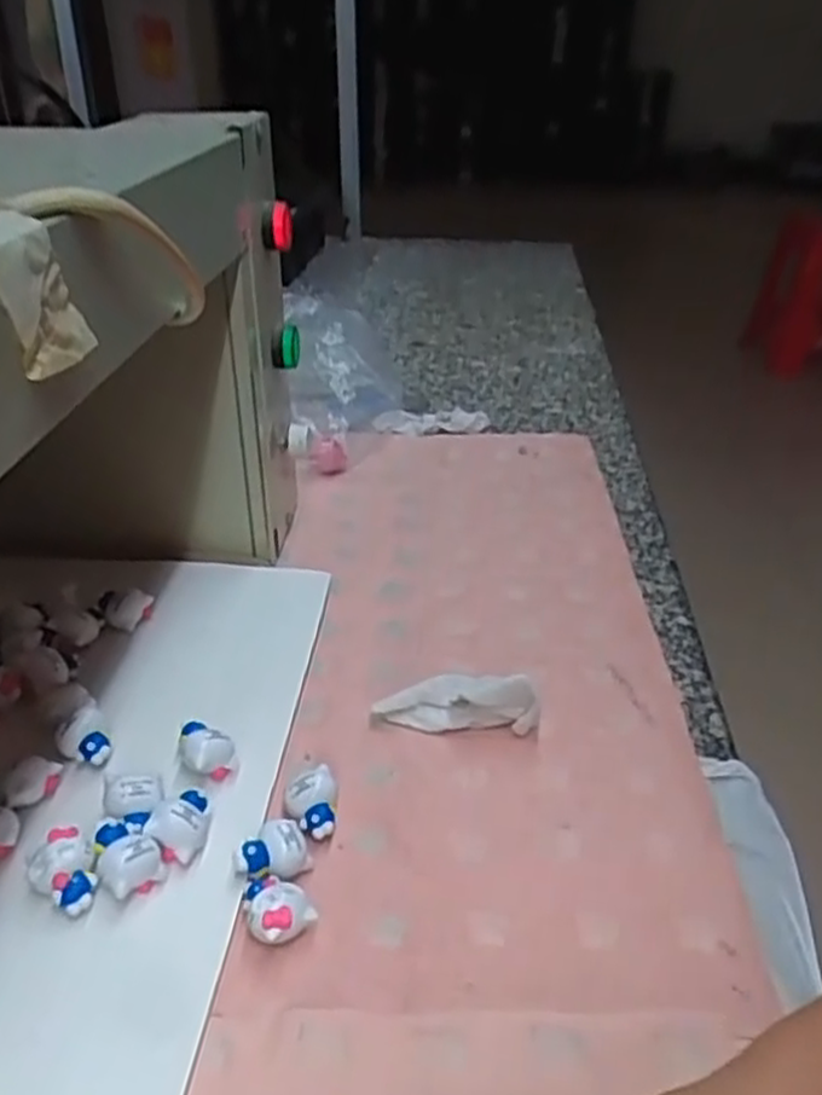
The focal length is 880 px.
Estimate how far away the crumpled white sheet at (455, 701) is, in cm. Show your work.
Edges: (372, 705), (539, 707)
True size ≈ 9.2 cm
Size in pixels = √((539 − 372)² + (707 − 705)²) = 167 px
Distance from the camera = focal length × true size / size in pixels = 880 × 9.2 / 167 = 48.5 cm
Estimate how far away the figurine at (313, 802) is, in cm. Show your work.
Edges: (319, 763), (319, 842)
True size ≈ 3.8 cm
Size in pixels = 842 − 763 = 79 px
Distance from the camera = focal length × true size / size in pixels = 880 × 3.8 / 79 = 42.3 cm
